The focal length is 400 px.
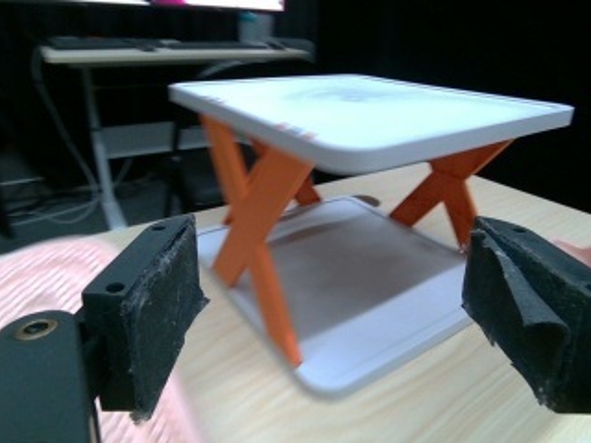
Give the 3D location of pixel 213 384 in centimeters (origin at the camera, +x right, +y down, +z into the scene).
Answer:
(-5.7, 11.4, 28.0)

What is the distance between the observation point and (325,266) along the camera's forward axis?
401mm

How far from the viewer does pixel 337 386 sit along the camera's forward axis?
10.53 inches

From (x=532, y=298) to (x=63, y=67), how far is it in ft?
7.14

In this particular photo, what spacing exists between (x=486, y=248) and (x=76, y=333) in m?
0.09

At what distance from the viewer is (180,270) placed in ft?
0.30

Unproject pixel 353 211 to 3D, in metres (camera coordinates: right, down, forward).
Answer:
(0.075, -0.013, 0.519)

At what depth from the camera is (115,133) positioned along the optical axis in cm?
189.0

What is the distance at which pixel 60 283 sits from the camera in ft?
0.69

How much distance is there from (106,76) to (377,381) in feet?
6.64

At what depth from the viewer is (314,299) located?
0.35m

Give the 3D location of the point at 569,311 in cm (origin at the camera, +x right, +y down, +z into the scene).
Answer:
(4.8, 1.6, 6.9)

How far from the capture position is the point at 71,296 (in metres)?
0.20

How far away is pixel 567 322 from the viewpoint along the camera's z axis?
0.07 m

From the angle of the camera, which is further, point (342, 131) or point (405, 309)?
point (405, 309)

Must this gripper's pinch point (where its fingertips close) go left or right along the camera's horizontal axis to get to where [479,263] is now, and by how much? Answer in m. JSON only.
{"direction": "right", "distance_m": 0.034}

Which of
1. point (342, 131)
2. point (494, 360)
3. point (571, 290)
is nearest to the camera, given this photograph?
point (571, 290)

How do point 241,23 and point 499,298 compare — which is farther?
point 241,23

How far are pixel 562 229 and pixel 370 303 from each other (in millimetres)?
326

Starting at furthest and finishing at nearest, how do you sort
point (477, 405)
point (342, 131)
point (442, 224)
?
point (442, 224) > point (477, 405) > point (342, 131)

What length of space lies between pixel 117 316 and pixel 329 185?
574 mm

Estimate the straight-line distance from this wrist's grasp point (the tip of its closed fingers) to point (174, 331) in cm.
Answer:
4.8

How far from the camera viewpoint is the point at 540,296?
7.7cm

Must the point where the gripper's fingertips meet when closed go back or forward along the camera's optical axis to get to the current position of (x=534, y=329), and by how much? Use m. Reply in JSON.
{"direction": "back", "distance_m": 0.038}

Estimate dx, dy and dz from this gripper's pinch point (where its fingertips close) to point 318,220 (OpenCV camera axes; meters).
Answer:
(0.018, -0.009, 0.377)

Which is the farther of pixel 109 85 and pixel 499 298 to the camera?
pixel 109 85

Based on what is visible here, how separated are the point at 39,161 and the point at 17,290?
2136 mm
